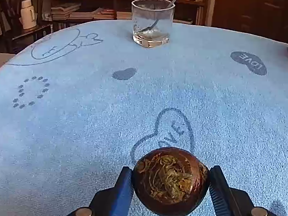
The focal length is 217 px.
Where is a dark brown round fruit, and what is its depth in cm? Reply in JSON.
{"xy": [171, 182], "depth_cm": 10.6}
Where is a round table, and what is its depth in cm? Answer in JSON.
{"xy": [68, 130], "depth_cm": 20.3}
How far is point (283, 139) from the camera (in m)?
0.22
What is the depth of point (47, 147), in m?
0.18
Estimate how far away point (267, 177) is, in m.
0.18
